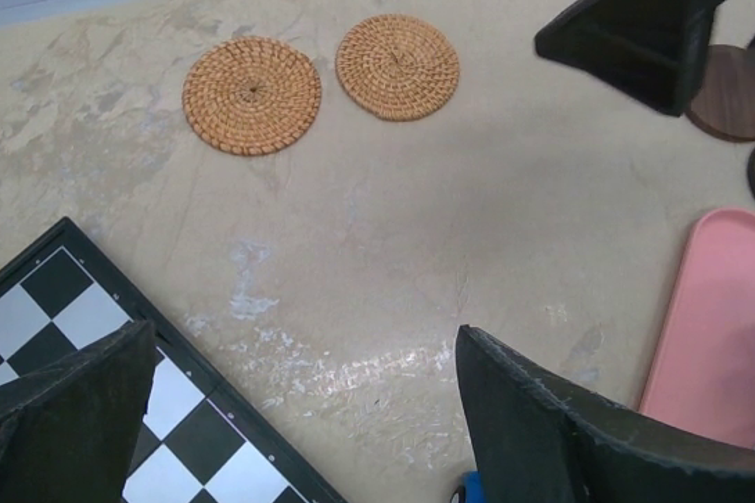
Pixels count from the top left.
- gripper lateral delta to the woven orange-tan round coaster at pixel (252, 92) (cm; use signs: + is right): -5
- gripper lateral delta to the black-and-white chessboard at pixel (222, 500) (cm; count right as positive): -6
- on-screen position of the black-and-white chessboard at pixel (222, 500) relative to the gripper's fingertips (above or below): below
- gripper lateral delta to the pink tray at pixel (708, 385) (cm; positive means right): 26
